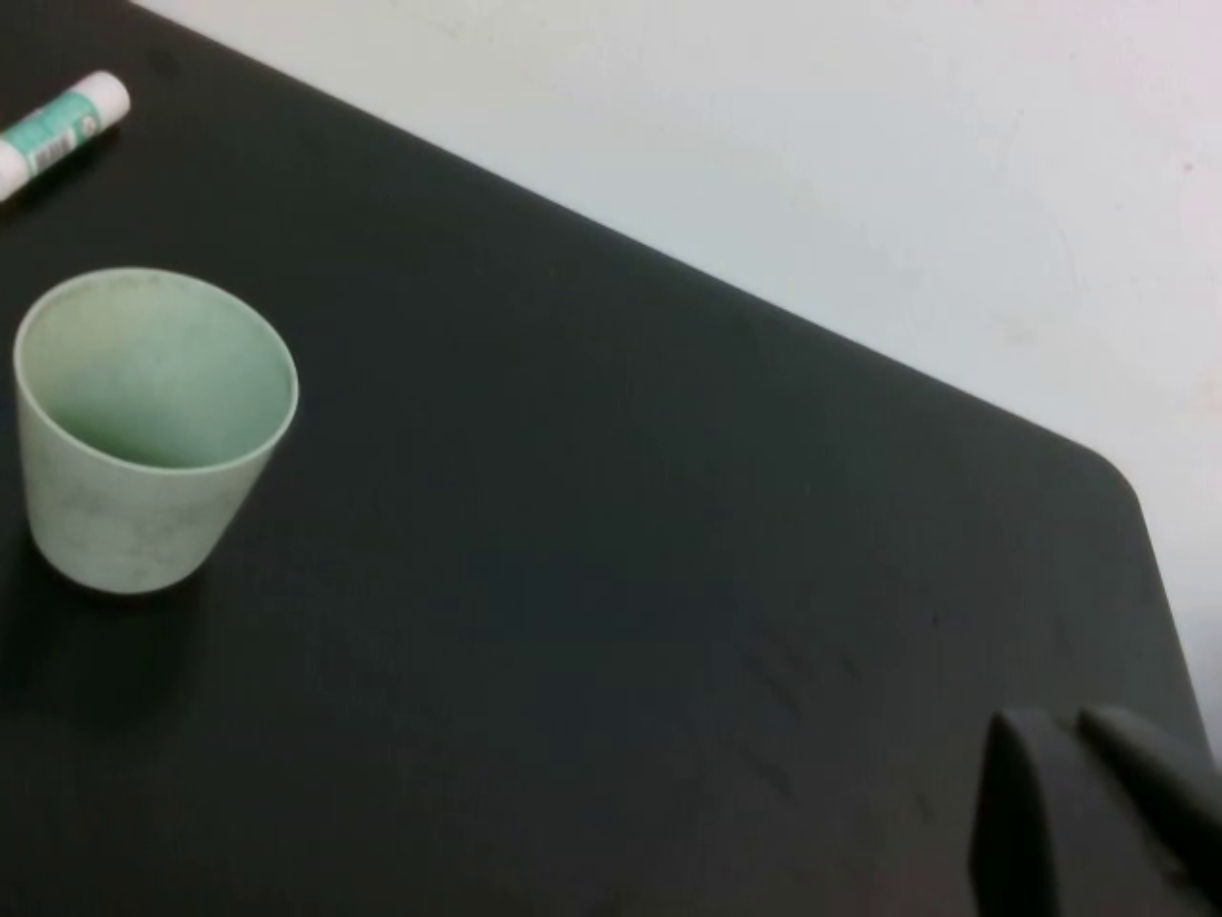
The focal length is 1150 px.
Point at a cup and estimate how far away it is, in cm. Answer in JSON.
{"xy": [155, 383], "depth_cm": 40.3}
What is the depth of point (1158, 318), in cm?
69.3
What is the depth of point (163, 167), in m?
0.53
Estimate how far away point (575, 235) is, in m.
0.64
